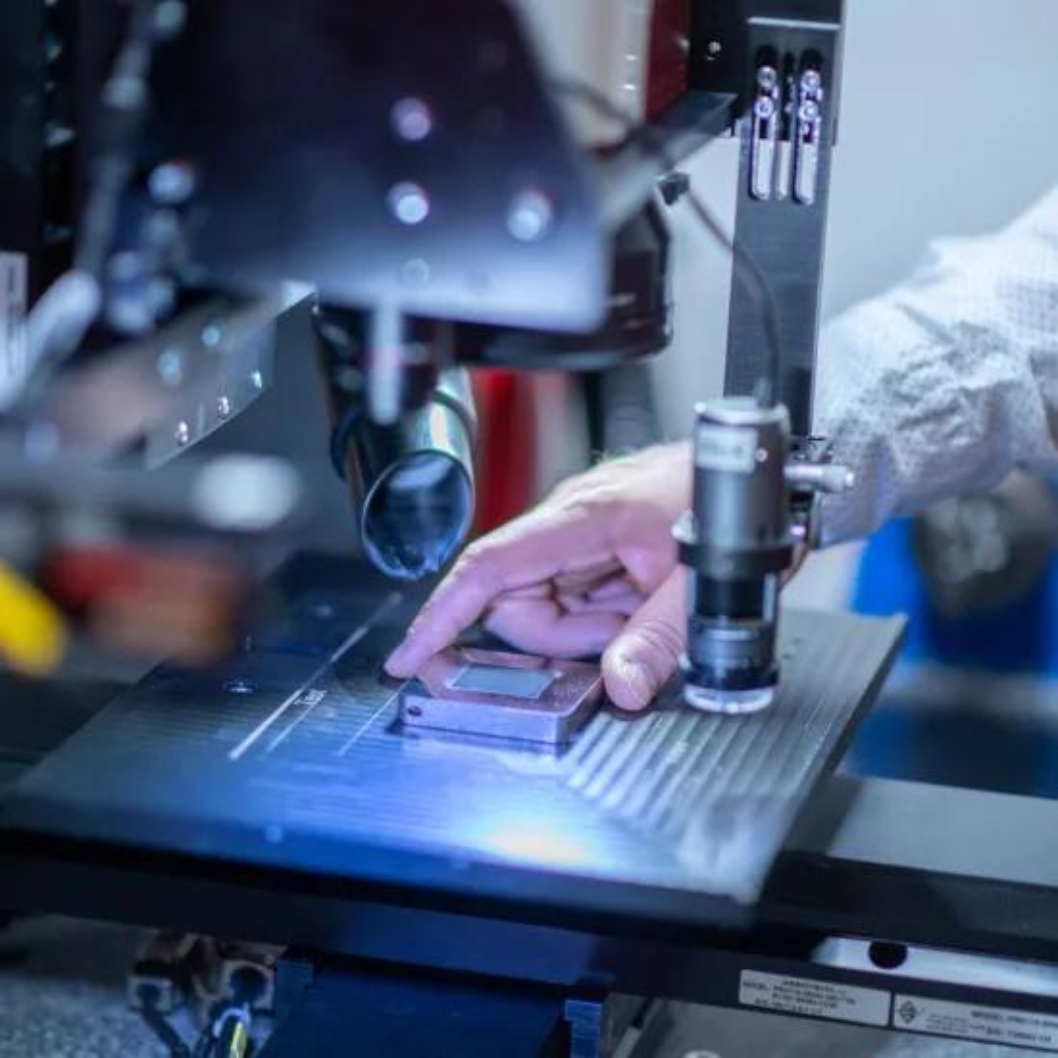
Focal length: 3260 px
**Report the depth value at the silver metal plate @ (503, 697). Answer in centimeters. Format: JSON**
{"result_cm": 121}

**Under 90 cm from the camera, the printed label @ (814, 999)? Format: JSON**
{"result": false}

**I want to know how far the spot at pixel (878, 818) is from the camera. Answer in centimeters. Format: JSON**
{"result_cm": 122}

